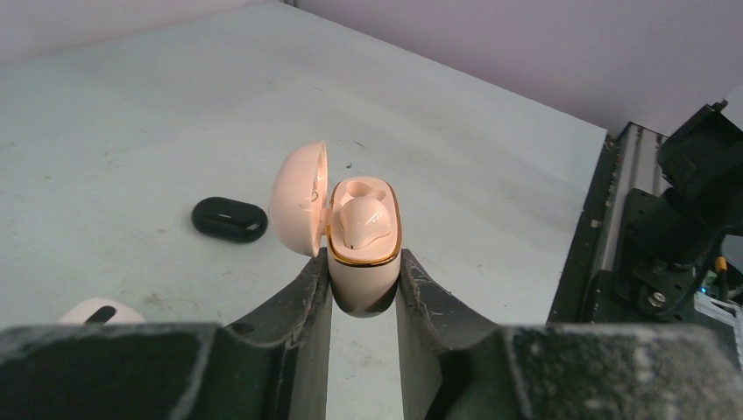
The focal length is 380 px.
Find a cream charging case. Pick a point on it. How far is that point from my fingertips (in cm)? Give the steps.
Where the fingertips would meet: pixel (367, 255), depth ≈ 14.9 cm
Cream charging case: pixel (357, 219), depth ≈ 10.8 cm
Forward = object depth − fingertip depth = 10.8 − 14.9 = -4.1 cm
Right of the fingertips ≈ -0.2 cm
Down from the fingertips ≈ -1.5 cm
Straight-line distance = √(forward² + right² + down²) = √((-4.1)² + (-0.2)² + (-1.5)²) = 4.4 cm
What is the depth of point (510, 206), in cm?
43.0
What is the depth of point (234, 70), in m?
0.558
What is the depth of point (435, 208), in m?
0.407
